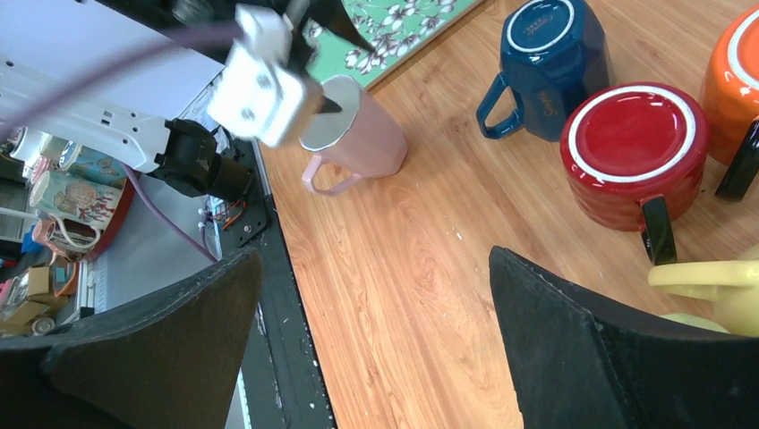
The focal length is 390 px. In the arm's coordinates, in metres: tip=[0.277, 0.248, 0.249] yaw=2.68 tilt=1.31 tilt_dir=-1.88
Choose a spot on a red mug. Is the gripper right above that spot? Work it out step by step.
Red mug: pixel (636, 131)
Going straight down, the gripper lands at: (509, 321)
Offset right in the image ≈ 0.117 m
Offset up in the image ≈ 0.101 m
Image right, in the arm's axes = (cos(yaw), sin(yaw)) = (cos(2.68), sin(2.68)) = (-0.895, 0.445)
Image up, in the arm's axes = (-sin(yaw), cos(yaw)) = (-0.445, -0.895)
Move = offset right × image right + offset up × image up = 0.117 × (-0.895, 0.445) + 0.101 × (-0.445, -0.895) = (-0.150, -0.038) m
New position = tip + move = (0.277, 0.248) + (-0.150, -0.038) = (0.127, 0.210) m
Length of the move = √((-0.150)² + (-0.038)²) = 0.155 m
Lined up (within 0.02 m)? 0.155 ≥ 0.02, so no
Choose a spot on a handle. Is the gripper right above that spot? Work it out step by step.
Handle: pixel (497, 131)
Going straight down, the gripper lands at: (509, 321)
Offset right in the image ≈ 0.017 m (as if seen from straight overhead; perspective puts the point's pixel left of the landing spot)
Offset up in the image ≈ 0.176 m
Image right, in the arm's axes = (cos(yaw), sin(yaw)) = (cos(2.68), sin(2.68)) = (-0.895, 0.445)
Image up, in the arm's axes = (-sin(yaw), cos(yaw)) = (-0.445, -0.895)
Move = offset right × image right + offset up × image up = 0.017 × (-0.895, 0.445) + 0.176 × (-0.445, -0.895) = (-0.094, -0.150) m
New position = tip + move = (0.277, 0.248) + (-0.094, -0.150) = (0.183, 0.098) m
Length of the move = √((-0.094)² + (-0.150)²) = 0.177 m
Lined up (within 0.02 m)? 0.177 ≥ 0.02, so no
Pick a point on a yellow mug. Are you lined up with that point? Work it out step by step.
Yellow mug: pixel (720, 281)
Going straight down, the gripper lands at: (509, 321)
Offset right in the image ≈ 0.134 m
Offset up in the image ≈ 0.003 m
Image right, in the arm's axes = (cos(yaw), sin(yaw)) = (cos(2.68), sin(2.68)) = (-0.895, 0.445)
Image up, in the arm's axes = (-sin(yaw), cos(yaw)) = (-0.445, -0.895)
Move = offset right × image right + offset up × image up = 0.134 × (-0.895, 0.445) + 0.003 × (-0.445, -0.895) = (-0.121, 0.057) m
New position = tip + move = (0.277, 0.248) + (-0.121, 0.057) = (0.156, 0.305) m
Length of the move = √((-0.121)² + 0.057²) = 0.134 m
Lined up (within 0.02 m)? 0.134 ≥ 0.02, so no
